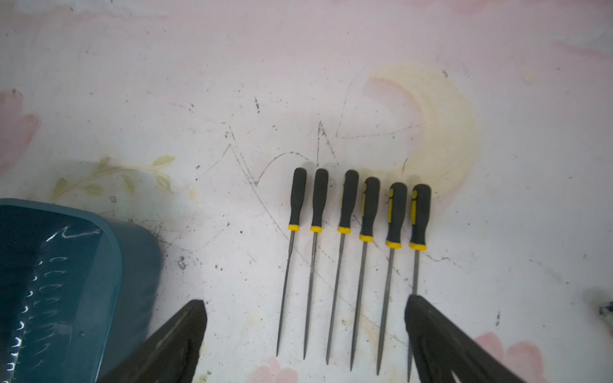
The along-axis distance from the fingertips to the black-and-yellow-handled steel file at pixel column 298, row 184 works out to 13.9 centimeters.
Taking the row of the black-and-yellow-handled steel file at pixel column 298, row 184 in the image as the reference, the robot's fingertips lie below it.
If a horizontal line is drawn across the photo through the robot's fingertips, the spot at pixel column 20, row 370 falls below it.
